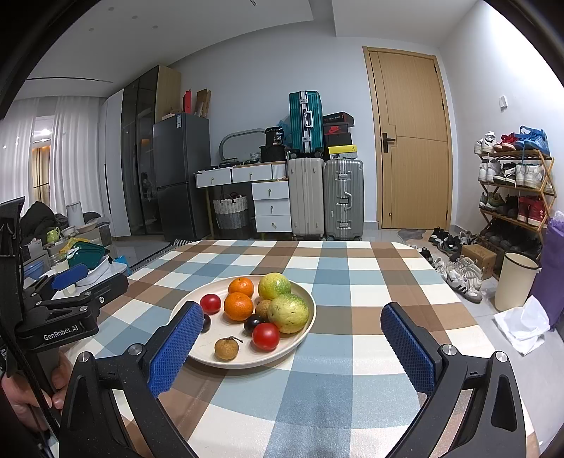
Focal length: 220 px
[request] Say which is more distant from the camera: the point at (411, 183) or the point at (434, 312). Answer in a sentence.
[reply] Given the point at (411, 183) and the point at (434, 312), the farther one from the lens is the point at (411, 183).
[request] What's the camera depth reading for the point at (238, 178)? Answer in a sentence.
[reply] Looking through the camera, the point at (238, 178) is about 7.0 ft away.
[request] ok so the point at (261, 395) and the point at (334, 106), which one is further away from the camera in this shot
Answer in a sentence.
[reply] Comparing how far the point at (261, 395) and the point at (334, 106) are from the camera, the farther is the point at (334, 106).
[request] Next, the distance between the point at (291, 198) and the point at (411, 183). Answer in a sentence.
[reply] The point at (291, 198) and the point at (411, 183) are 5.3 ft apart.
